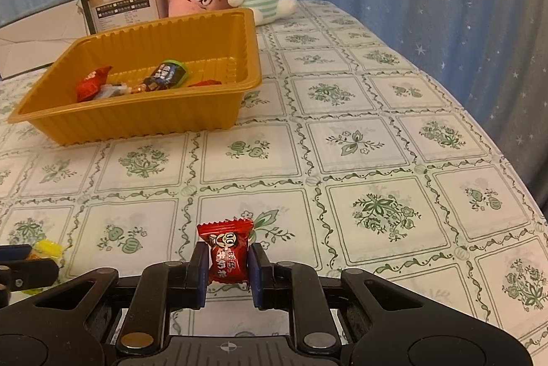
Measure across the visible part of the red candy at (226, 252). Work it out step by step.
Real span ≈ 3.0 cm
Edges: (225, 220), (228, 284)
Span in pixels = √((228 − 225)² + (284 − 220)²) = 64 px
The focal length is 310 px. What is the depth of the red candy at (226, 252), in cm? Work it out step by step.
Distance from the camera = focal length × real span / span in pixels = 310 × 3.0 / 64 = 14.5 cm
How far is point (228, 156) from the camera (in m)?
0.273
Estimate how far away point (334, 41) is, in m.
0.432
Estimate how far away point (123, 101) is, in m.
0.251
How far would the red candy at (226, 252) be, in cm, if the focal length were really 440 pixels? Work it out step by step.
Distance from the camera = focal length × real span / span in pixels = 440 × 3.0 / 64 = 20.6 cm
